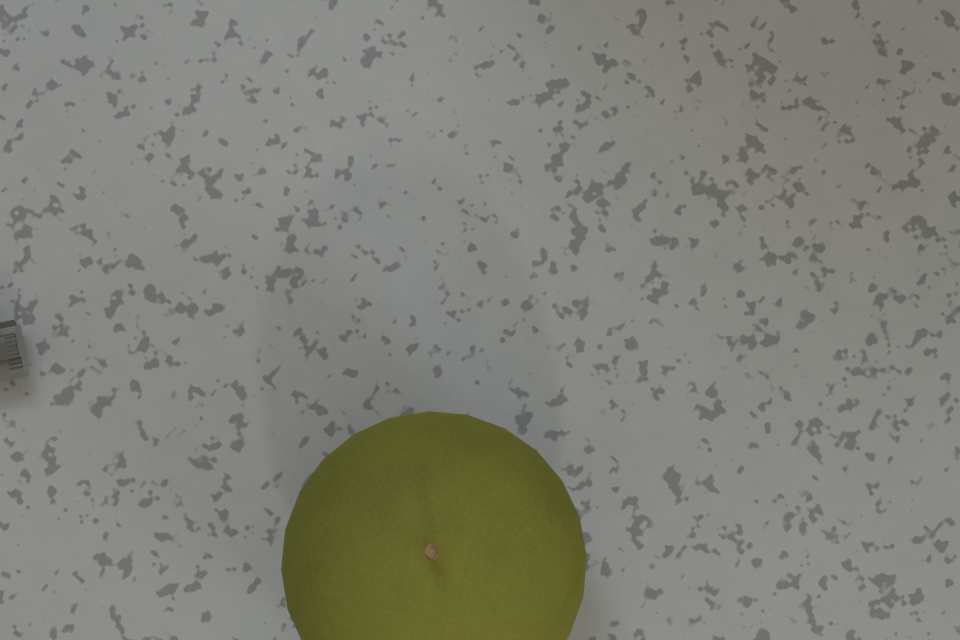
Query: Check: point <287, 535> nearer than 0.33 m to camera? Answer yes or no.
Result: No
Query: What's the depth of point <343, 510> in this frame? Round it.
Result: 0.43 m
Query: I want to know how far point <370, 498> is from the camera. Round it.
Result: 0.43 m
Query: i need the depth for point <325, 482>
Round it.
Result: 0.44 m
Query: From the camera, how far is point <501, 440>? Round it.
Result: 0.44 m
